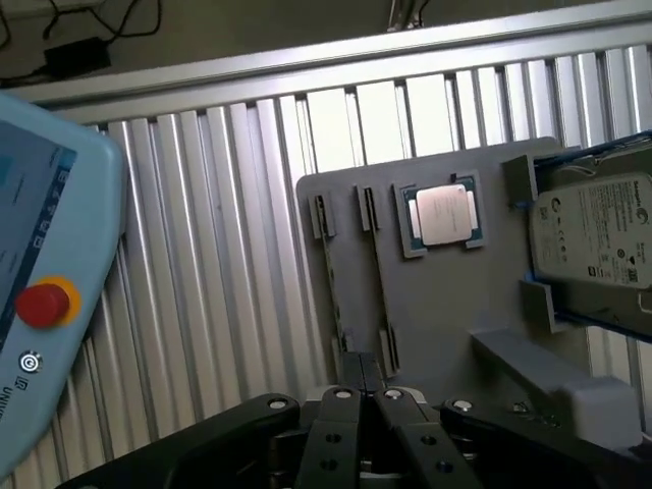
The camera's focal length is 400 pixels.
Question: Check: the gray tray @ 439,305 nearer than 10 centimetres to camera?
a: No
b: Yes
Answer: a

Question: Could you tell me how far apart the spot at 281,131 and the gray tray @ 439,305 really are?
a: 18.7 centimetres
b: 4.7 centimetres
c: 37.1 centimetres
d: 9.4 centimetres
Answer: a

Question: Give me the depth of the spot at 508,366.
a: 24.8 centimetres
b: 14.0 centimetres
Answer: a

Question: Is the spot at 522,324 at less than 50 centimetres from the camera?
a: Yes
b: No
Answer: a

Question: Quick one: depth of the spot at 171,153?
a: 32.3 centimetres
b: 22.5 centimetres
Answer: a

Question: Quick check: how far is the spot at 194,196 from the spot at 62,172?
a: 6.3 centimetres
b: 9.2 centimetres
c: 4.3 centimetres
Answer: b

Question: How far does the spot at 62,172 lie from the point of view of this shot?
a: 28.7 centimetres
b: 46.2 centimetres
c: 74.6 centimetres
Answer: a

